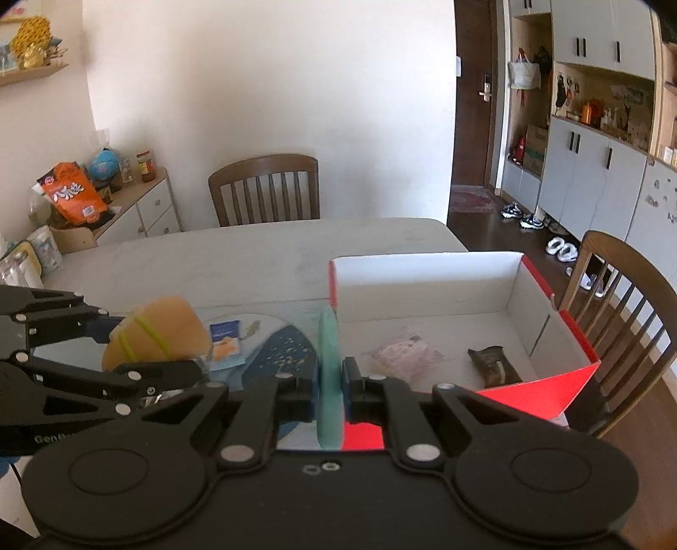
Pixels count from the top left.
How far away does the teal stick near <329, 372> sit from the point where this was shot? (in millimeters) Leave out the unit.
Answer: 131
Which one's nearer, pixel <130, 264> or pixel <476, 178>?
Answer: pixel <130, 264>
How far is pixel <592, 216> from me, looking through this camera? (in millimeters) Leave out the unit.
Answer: 1523
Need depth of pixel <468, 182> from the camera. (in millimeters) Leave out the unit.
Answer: 2855
